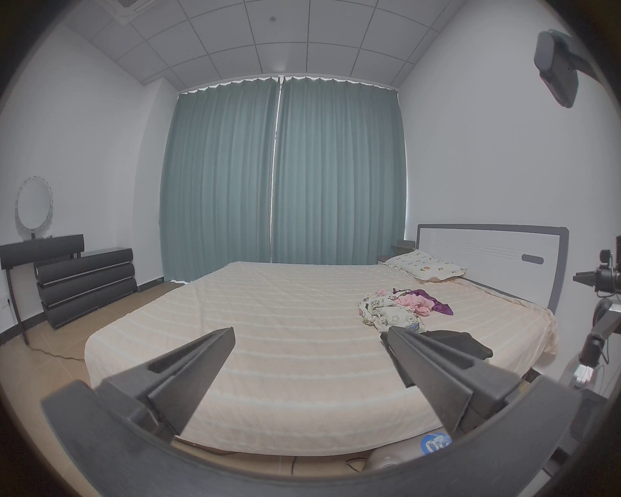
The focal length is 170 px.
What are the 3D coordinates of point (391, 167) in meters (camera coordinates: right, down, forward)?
(1.048, -1.041, 1.888)

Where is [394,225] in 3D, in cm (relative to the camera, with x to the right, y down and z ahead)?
(109.6, -29.9, 200.9)

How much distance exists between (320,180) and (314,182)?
69mm

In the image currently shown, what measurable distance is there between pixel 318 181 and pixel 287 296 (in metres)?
1.48

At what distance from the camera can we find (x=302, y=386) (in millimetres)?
318

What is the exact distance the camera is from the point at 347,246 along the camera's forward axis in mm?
1994

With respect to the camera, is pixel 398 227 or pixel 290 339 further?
pixel 398 227

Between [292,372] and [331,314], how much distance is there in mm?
348

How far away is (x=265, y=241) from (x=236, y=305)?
1.30 meters

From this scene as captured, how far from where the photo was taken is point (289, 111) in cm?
174.0

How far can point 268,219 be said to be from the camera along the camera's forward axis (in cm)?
191.1

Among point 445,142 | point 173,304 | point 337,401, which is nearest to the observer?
point 337,401

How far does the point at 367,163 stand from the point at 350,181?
1.076 feet

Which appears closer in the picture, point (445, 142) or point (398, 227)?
point (445, 142)

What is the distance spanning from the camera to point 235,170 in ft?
5.94

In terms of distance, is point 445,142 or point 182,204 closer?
point 445,142

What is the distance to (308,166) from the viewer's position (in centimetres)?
185.2

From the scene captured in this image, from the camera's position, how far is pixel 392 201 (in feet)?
6.40

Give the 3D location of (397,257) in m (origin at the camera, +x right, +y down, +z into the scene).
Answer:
(0.891, 0.089, 1.586)

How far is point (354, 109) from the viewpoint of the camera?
1773 millimetres

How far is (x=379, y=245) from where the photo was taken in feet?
6.69

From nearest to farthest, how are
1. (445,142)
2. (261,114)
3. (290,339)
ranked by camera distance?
(290,339), (445,142), (261,114)

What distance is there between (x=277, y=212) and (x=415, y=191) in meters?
1.66
